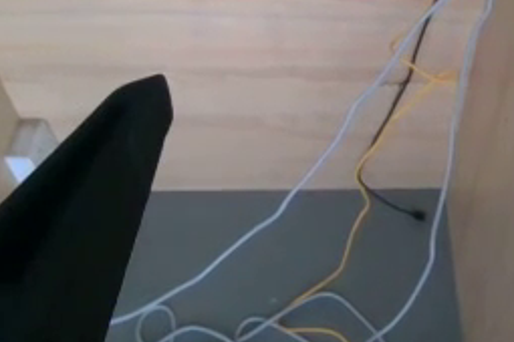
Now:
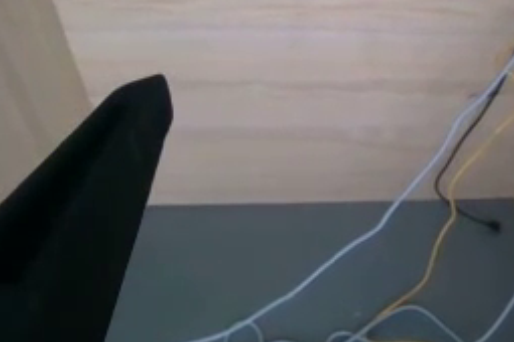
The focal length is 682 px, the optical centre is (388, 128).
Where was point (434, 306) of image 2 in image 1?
[348, 293]
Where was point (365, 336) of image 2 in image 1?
[278, 322]
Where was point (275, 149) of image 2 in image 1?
[194, 135]
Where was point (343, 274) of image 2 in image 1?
[263, 260]
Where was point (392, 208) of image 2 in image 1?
[318, 196]
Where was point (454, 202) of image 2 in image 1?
[381, 191]
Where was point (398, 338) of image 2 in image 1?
[308, 325]
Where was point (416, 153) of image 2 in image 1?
[336, 141]
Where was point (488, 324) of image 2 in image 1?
[403, 312]
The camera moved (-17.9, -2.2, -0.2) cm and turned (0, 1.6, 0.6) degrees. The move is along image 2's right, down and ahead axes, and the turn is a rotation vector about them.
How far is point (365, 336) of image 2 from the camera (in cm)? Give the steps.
Same point in image 1: (278, 322)
Lens distortion: small
With the camera's turn undone = (278, 322) rotated by (0, -1.6, -0.6) degrees = (260, 324)
Disparity in x = 260 - 365 = -105 px
Pixels from centre = 260 - 388 = -128 px
Depth = (focal length × move right - pixels from centre × move ahead) / disparity = (682 × (-17.9) - (-128) × (-0.2)) / (-105) = (-12207.8 - 25.6) / (-105) = -12233.4 / (-105) = 116.5 cm
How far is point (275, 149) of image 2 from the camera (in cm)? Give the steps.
Same point in image 1: (194, 135)
Lens distortion: small
With the camera's turn undone = (194, 135) rotated by (0, -1.6, -0.6) degrees = (173, 137)
Disparity in x = 173 - 275 = -102 px
Pixels from centre = 173 - 388 = -215 px
Depth = (focal length × move right - pixels from centre × move ahead) / disparity = (682 × (-17.9) - (-215) × (-0.2)) / (-102) = (-12207.8 - 43) / (-102) = -12250.8 / (-102) = 120.1 cm
